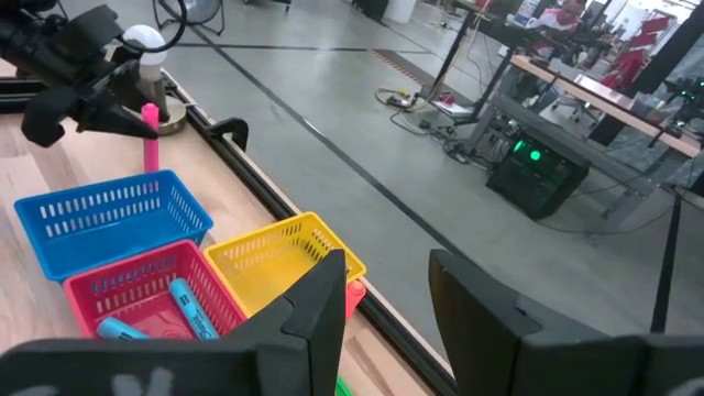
Which is nearer the gripper: the blue marker located at (194, 312), or the pink marker located at (150, 110)?

blue marker

Given the gripper's current pointing direction, how far ahead of the fingertips is the blue bin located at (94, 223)? [cm] Leave out the unit.

27.6

Sideways, where's the blue bin compared to the fingertips? [cm]

31.1 to the left

